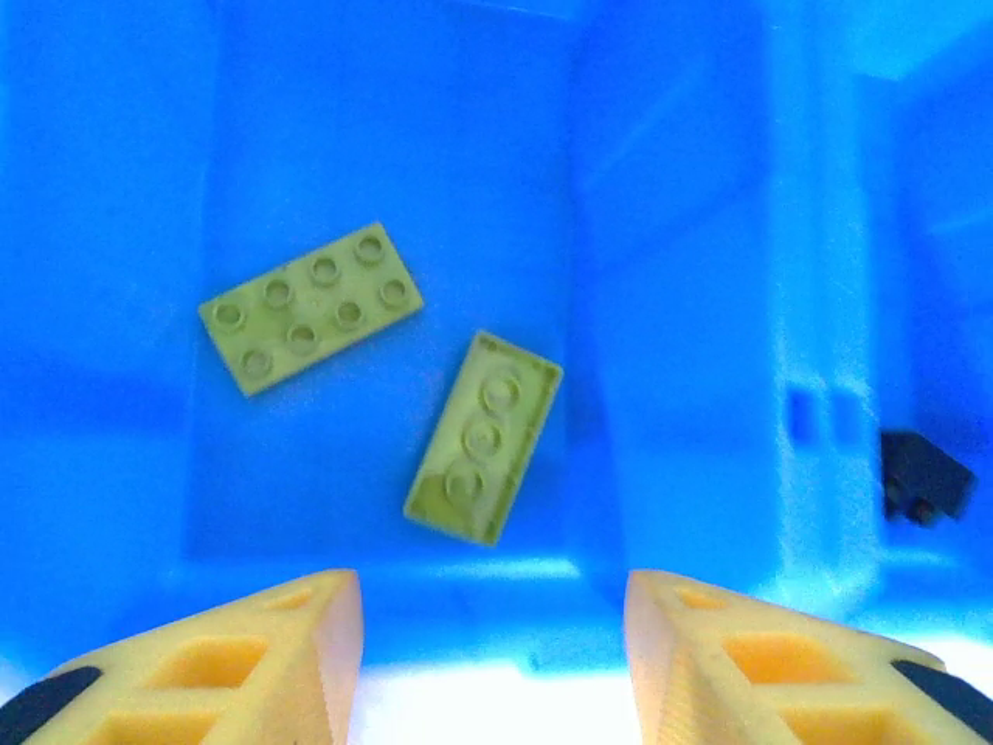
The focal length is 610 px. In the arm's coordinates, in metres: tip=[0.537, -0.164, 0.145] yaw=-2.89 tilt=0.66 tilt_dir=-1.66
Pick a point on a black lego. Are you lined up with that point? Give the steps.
Black lego: pixel (928, 474)
Spot straight below the gripper: (404, 535)
Offset right in the picture ≈ 0.179 m
Offset up in the picture ≈ 0.019 m
Picture right, in the arm's axes = (cos(yaw), sin(yaw)) = (cos(-2.89), sin(-2.89)) = (-0.969, -0.249)
Picture up, in the arm's axes = (-sin(yaw), cos(yaw)) = (0.249, -0.969)
Move = offset right * picture right + offset up * picture up = 0.179 * (-0.969, -0.249) + 0.019 * (0.249, -0.969) = (-0.169, -0.063) m
New position = tip + move = (0.537, -0.164) + (-0.169, -0.063) = (0.368, -0.227) m
Distance to move = sqrt((-0.169)^2 + (-0.063)^2) = 0.180 m
Lined up (within 0.02 m)? 0.180 >= 0.02, so no
